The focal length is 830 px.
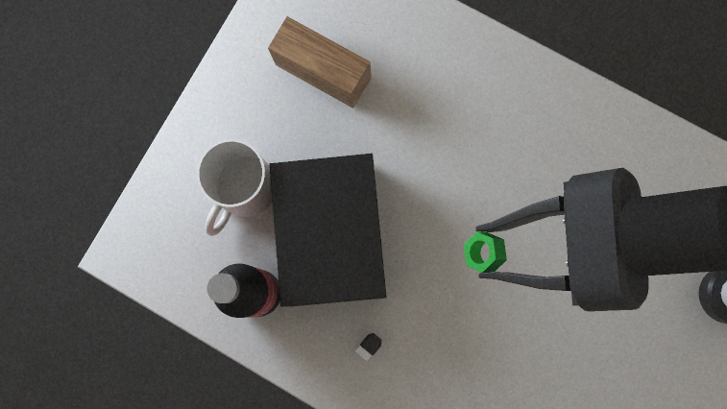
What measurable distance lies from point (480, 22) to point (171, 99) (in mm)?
839

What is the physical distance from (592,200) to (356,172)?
37.8 cm

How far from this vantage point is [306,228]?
969 mm

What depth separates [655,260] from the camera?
2.003ft

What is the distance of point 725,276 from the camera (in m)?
1.002

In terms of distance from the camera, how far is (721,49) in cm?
169.5

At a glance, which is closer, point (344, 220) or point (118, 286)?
point (344, 220)

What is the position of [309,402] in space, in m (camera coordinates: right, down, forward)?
(-0.067, 0.248, 1.032)

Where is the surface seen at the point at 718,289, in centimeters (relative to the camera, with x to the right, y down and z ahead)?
(42.4, 10.2, 100.0)

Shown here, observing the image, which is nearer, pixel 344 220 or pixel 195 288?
pixel 344 220

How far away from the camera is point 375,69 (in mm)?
1084

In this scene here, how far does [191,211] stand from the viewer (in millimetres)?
1068

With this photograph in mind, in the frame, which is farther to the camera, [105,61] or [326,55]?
[105,61]

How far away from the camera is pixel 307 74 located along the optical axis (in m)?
1.034

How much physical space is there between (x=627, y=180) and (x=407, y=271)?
1.441 feet

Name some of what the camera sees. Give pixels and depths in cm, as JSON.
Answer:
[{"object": "nut", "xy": [475, 252], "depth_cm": 74.6}, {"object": "block", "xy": [320, 61], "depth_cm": 101.3}, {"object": "plug", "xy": [369, 346], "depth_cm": 102.4}, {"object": "bottle", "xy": [244, 291], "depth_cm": 86.4}]

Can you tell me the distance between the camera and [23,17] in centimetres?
175.2

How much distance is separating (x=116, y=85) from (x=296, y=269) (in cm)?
93.8
